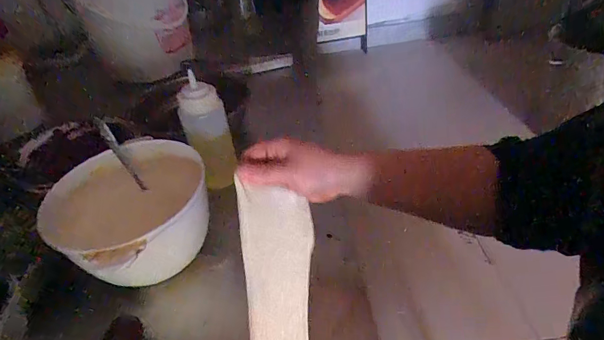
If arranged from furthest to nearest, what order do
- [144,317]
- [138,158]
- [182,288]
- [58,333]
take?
1. [138,158]
2. [182,288]
3. [144,317]
4. [58,333]

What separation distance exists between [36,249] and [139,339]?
145 mm

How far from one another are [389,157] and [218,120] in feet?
0.891

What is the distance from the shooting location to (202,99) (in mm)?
525

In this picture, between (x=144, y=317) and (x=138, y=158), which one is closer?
(x=144, y=317)

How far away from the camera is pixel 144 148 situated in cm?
51.3

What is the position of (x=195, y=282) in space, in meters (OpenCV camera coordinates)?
(-0.137, 0.145, 0.474)

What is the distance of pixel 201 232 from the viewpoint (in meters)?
0.480

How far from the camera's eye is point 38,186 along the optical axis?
0.624 m

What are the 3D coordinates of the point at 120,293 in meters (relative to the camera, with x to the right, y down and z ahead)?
(-0.207, 0.141, 0.421)

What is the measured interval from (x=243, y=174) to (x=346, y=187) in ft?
0.366

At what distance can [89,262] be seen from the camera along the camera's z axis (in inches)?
14.29

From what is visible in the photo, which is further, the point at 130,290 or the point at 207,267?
the point at 207,267

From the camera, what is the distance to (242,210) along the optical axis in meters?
0.371

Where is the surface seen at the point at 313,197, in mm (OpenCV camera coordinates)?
(13, 31, 412)

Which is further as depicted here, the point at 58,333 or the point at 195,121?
the point at 195,121

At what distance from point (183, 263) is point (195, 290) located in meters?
0.037

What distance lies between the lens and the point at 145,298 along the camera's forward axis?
434 mm

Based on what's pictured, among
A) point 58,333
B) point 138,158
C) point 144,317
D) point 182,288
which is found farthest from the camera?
point 138,158

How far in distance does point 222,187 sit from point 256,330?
28.0 centimetres

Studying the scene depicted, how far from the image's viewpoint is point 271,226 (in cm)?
37.1

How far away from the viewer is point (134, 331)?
0.407 metres

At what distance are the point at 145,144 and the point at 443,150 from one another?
388 mm
